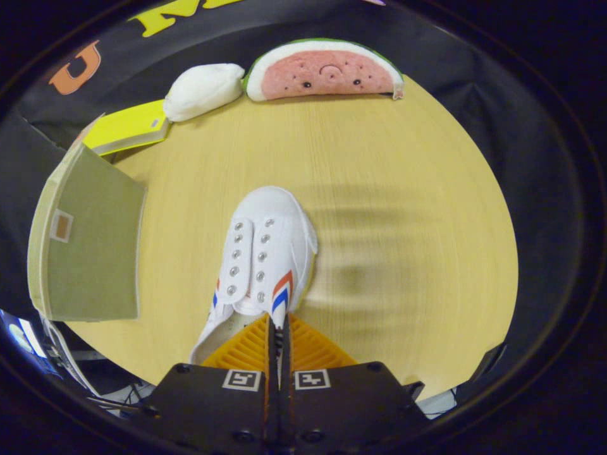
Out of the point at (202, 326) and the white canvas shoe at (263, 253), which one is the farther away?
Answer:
the point at (202, 326)
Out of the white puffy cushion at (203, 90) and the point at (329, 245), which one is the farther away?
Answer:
the white puffy cushion at (203, 90)
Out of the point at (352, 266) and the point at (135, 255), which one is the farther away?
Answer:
the point at (135, 255)
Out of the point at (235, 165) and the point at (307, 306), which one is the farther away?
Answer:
the point at (235, 165)
